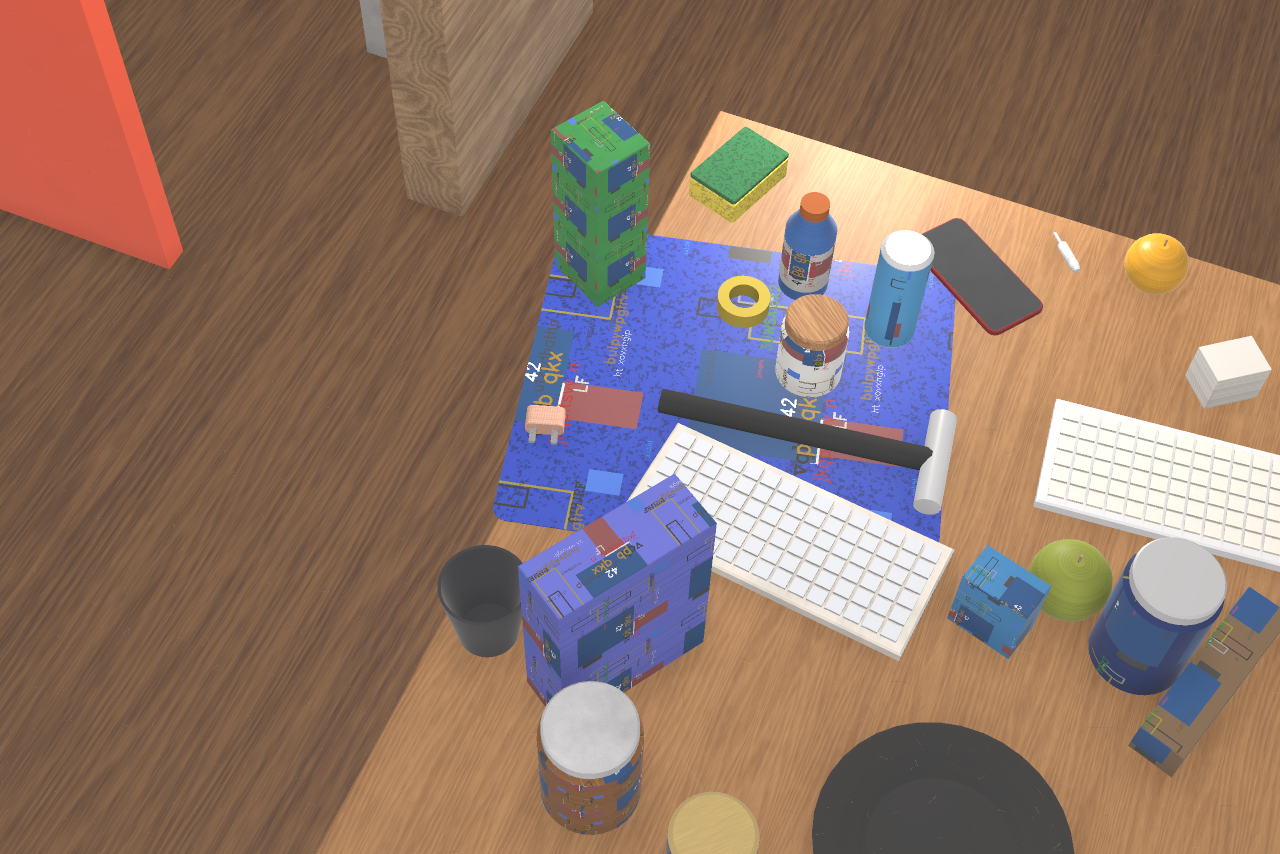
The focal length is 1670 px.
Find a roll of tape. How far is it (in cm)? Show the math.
Pixel: (739, 313)
Edges: (717, 302), (769, 302)
Apparent span = 769 - 717 = 52 px
Physical span ≈ 5.5 cm
Distance from the camera = focal length × physical span / apparent span = 1670 × 5.5 / 52 = 176.6 cm
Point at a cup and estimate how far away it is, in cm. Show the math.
Pixel: (482, 598)
Edges: (478, 655), (480, 545)
Apparent span = √((480 - 478)² + (655 - 545)²) = 110 px
Physical span ≈ 10.1 cm
Distance from the camera = focal length × physical span / apparent span = 1670 × 10.1 / 110 = 153.3 cm
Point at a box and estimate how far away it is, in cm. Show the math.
Pixel: (998, 601)
Edges: (962, 577), (1032, 624)
Apparent span = √((1032 - 962)² + (624 - 577)²) = 84 px
Physical span ≈ 7.3 cm
Distance from the camera = focal length × physical span / apparent span = 1670 × 7.3 / 84 = 145.1 cm
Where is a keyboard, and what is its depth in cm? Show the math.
Pixel: (806, 543)
Edges: (647, 471), (926, 605)
Apparent span = √((926 - 647)² + (605 - 471)²) = 310 px
Physical span ≈ 29.9 cm
Distance from the camera = focal length × physical span / apparent span = 1670 × 29.9 / 310 = 161.1 cm
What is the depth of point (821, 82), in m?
3.181
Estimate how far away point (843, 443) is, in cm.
165.5
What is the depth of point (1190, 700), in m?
1.485
